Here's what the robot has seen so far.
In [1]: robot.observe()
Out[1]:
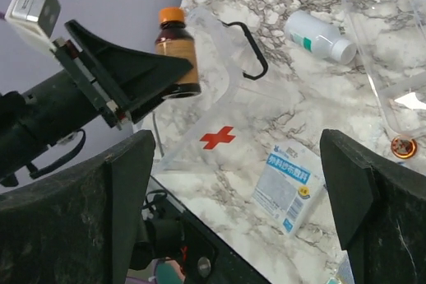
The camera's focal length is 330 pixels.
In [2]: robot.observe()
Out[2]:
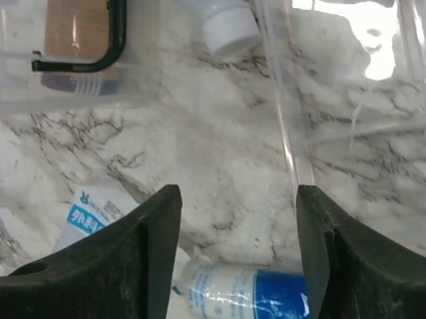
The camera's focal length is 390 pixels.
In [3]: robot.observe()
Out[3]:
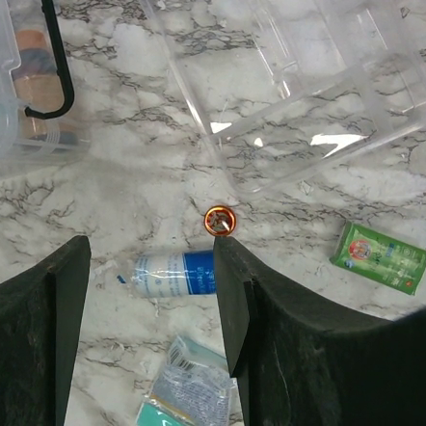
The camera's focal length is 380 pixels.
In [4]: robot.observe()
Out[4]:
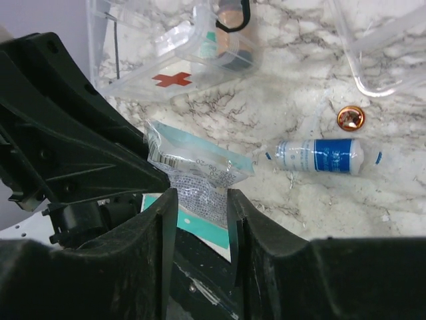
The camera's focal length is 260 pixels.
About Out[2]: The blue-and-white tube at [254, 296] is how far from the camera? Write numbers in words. Twenty-two centimetres.
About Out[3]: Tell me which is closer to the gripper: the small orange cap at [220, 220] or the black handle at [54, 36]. The small orange cap.
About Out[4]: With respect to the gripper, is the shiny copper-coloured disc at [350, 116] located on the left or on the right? Right.
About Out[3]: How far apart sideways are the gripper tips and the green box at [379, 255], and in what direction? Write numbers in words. Right sixteen centimetres.
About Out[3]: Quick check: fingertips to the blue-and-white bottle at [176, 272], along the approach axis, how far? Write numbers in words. Six centimetres.
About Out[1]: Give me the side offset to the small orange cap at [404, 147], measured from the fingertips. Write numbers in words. Right seventeen centimetres.
